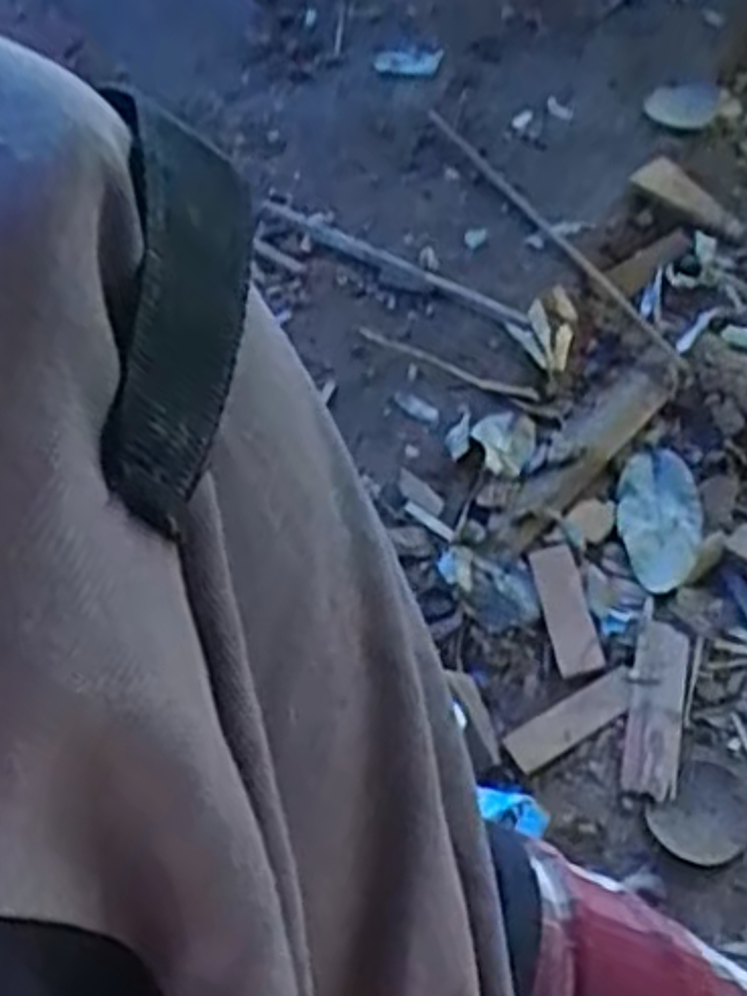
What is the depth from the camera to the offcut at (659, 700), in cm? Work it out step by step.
Opposite edges: (666, 623), (645, 798)
Real size parallel to the image plane: about 16.6 cm
Size in the image = sqrt((666 - 645)^2 + (798 - 623)^2) = 176 px
Focal length: about 1210 px
Distance from the camera = focal length * real size / size in the image = 1210 * 16.6 / 176 = 114.1 cm
